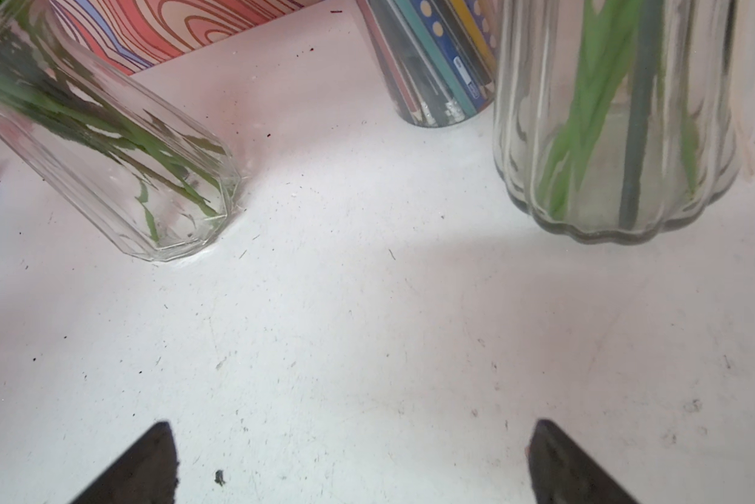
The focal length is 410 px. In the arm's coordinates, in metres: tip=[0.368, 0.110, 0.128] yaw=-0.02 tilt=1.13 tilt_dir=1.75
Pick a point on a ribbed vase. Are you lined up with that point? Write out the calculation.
Ribbed vase: pixel (612, 132)
Spot straight below the gripper: (459, 483)
Error right in the picture ≈ 0.087 m
Error up in the picture ≈ 0.097 m
Picture right, in the arm's axes = (cos(yaw), sin(yaw)) = (cos(-0.02), sin(-0.02)) = (1.000, -0.020)
Picture up, in the arm's axes = (-sin(yaw), cos(yaw)) = (0.020, 1.000)
Move = error right · picture right + error up · picture up = 0.087 · (1.000, -0.020) + 0.097 · (0.020, 1.000) = (0.089, 0.095) m
Target = tip + move = (0.368, 0.110) + (0.089, 0.095) = (0.457, 0.205) m
Distance to move = √(0.089² + 0.095²) = 0.130 m
Lined up (within 0.02 m)? 0.130 ≥ 0.02, so no
